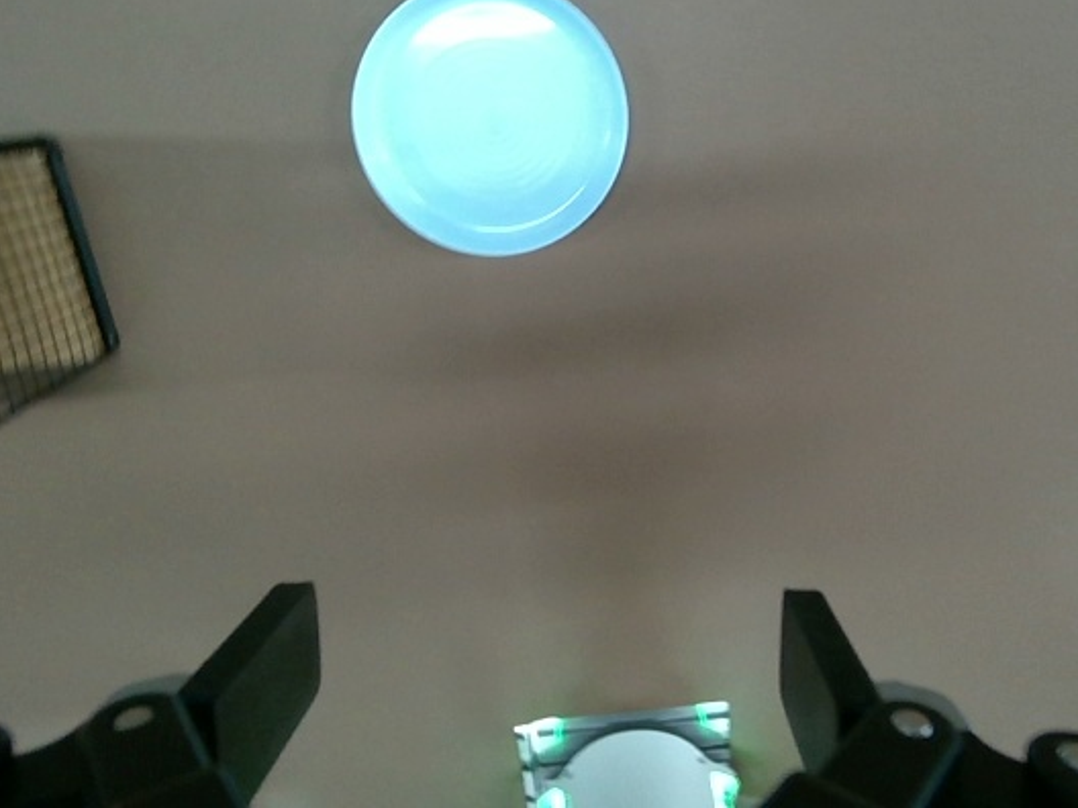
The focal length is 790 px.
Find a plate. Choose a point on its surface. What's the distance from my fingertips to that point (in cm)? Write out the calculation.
Where the fingertips would meet: pixel (557, 609), depth: about 16.4 cm
Plate: pixel (488, 103), depth: about 54.7 cm
Ahead = object depth - fingertip depth = 54.7 - 16.4 = 38.3 cm
Right of the fingertips: about -7.3 cm
Down from the fingertips: about -21.1 cm
Total distance = sqrt(ahead^2 + right^2 + down^2) = sqrt(38.3^2 + (-7.3)^2 + (-21.1)^2) = 44.3 cm
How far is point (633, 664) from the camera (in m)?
0.708
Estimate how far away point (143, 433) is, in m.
0.612
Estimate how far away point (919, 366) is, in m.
0.629
